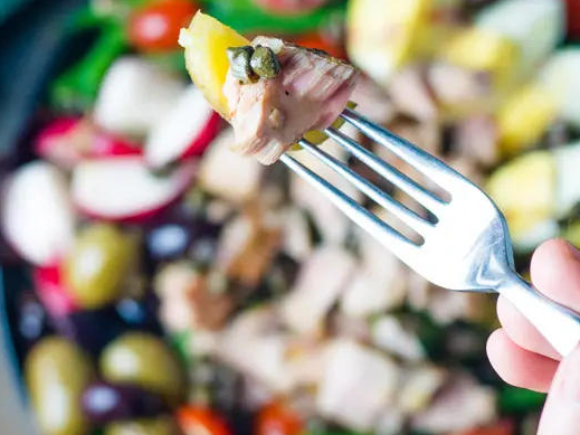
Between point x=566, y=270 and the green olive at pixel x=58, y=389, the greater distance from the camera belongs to the green olive at pixel x=58, y=389.
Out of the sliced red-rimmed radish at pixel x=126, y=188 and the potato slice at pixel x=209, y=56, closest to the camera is the potato slice.
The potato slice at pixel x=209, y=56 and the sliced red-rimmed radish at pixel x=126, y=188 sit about 125 mm from each other.
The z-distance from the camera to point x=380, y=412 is 388 mm.
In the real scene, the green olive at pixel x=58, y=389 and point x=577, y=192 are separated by 166 mm, point to point.
